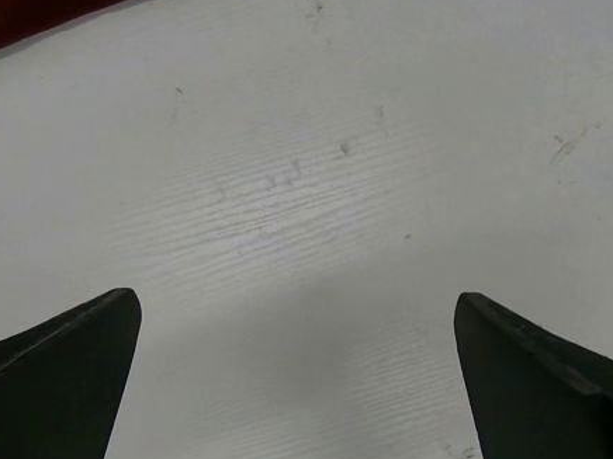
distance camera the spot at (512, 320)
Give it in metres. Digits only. 0.116
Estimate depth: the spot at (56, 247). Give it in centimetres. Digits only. 31.7
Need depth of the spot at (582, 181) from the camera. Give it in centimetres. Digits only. 31.7
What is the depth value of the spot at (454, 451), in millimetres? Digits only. 311
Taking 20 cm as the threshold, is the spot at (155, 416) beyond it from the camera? Yes.
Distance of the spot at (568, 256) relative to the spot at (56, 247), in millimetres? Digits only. 296
